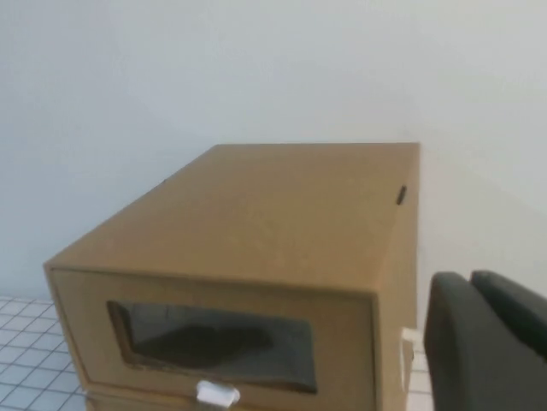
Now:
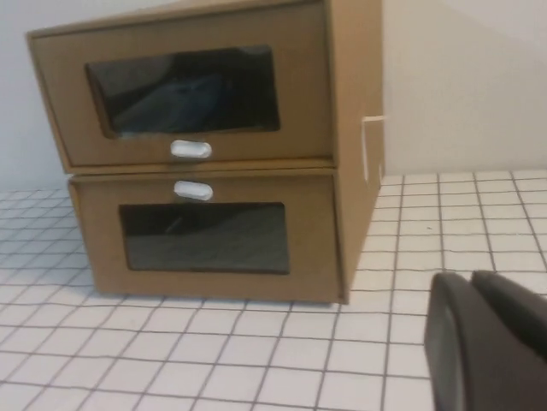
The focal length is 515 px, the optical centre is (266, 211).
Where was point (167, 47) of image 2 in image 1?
[198, 302]
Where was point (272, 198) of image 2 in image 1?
out of view
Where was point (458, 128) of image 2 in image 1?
hidden
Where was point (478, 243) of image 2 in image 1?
out of view
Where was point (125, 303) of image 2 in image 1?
out of view
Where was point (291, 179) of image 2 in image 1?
out of view
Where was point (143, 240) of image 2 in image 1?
out of view
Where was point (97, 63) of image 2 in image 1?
[122, 301]
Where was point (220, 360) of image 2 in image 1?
out of view
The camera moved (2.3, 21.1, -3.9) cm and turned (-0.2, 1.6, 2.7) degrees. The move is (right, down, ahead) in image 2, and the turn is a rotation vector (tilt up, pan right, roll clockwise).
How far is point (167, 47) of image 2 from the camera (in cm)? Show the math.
Match in image 1: (198, 302)
Lens distortion: small
With the camera's turn undone = (198, 302) rotated by (0.2, -1.6, -2.7) degrees = (188, 304)
Shift in y = 304 − 47 = 257 px
Pixels from centre = 304 − 211 = 93 px
Depth = (focal length × move down − pixels from centre × move ahead) ÷ shift = (515 × 21.1 − 93 × (-3.9)) ÷ 257 = (10866.5 − (-362.7)) ÷ 257 = 11229.2 ÷ 257 = 43.7 cm
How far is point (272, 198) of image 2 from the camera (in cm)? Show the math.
Match in image 1: out of view, so can't triangulate
Depth ≈ 48.1 cm
